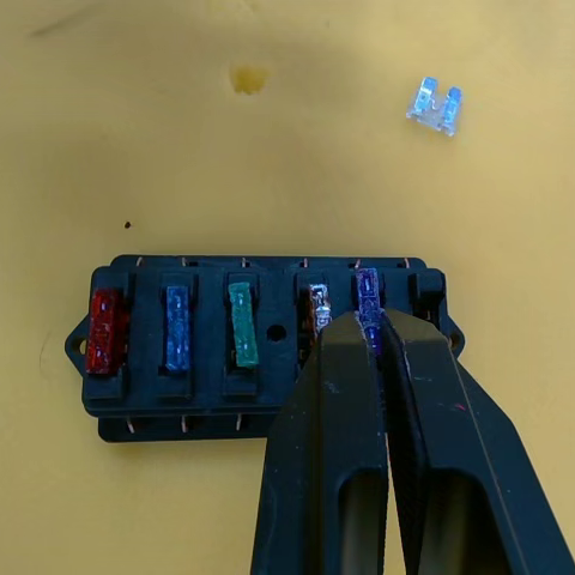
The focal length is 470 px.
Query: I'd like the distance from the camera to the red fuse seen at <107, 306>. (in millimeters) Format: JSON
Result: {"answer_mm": 103}
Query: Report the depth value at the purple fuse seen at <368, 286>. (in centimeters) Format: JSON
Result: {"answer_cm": 11.9}
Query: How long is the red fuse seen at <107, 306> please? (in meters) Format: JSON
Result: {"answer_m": 0.019}
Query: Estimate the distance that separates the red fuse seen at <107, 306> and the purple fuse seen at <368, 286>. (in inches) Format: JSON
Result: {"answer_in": 2.4}
